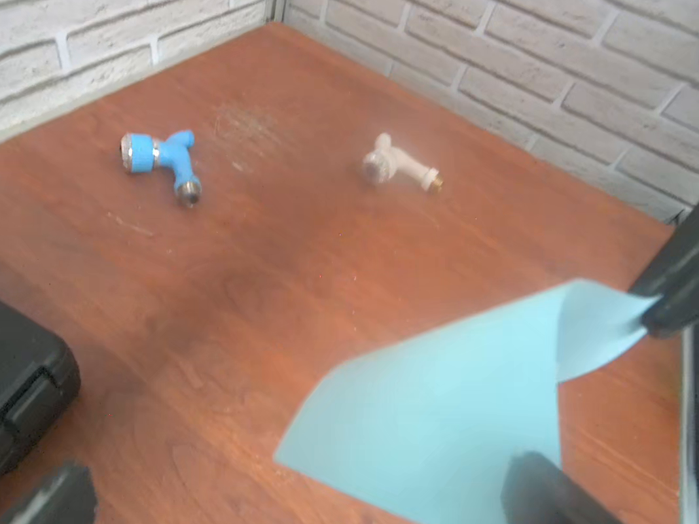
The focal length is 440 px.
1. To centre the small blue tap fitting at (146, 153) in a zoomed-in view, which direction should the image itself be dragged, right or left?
Right.
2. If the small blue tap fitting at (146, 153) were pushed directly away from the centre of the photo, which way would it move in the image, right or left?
Left.
